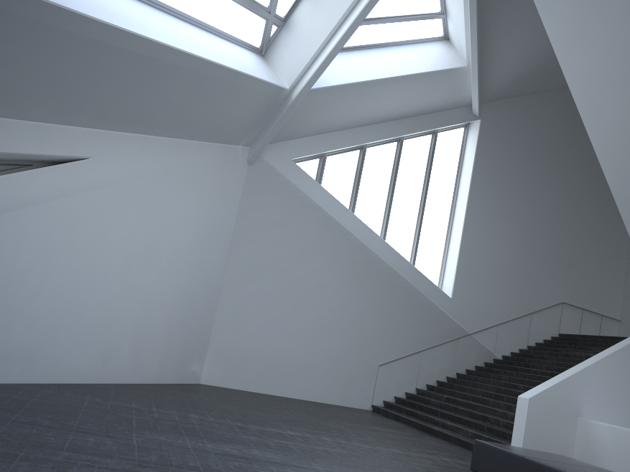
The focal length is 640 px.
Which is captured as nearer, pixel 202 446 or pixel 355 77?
pixel 202 446

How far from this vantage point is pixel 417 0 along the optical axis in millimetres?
15935

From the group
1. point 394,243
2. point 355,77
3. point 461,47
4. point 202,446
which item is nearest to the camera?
point 202,446

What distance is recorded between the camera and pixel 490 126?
2091cm

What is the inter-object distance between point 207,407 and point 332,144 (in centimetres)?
895

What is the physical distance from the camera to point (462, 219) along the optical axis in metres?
20.2

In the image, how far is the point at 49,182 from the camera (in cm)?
934

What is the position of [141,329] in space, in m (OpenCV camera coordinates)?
(-3.39, 1.83, 12.29)

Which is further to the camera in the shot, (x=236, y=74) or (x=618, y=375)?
(x=618, y=375)

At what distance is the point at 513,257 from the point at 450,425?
8448 millimetres

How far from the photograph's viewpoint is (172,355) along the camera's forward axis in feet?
44.8

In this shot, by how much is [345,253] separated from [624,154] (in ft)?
24.4

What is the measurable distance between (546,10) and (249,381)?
10.6m

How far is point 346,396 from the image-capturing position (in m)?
17.4

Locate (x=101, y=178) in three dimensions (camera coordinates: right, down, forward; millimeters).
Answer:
(-3545, -949, 10494)

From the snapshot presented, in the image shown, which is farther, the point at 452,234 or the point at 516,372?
the point at 452,234

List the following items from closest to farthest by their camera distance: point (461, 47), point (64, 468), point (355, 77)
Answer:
point (64, 468)
point (355, 77)
point (461, 47)

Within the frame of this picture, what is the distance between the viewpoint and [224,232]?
1536cm

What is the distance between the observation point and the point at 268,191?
53.9 feet

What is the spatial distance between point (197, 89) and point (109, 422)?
638 cm

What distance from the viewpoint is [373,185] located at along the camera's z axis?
19.0 metres

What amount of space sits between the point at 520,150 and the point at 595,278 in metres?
5.83

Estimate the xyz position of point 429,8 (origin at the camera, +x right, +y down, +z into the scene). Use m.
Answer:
(2.94, -5.83, 16.51)
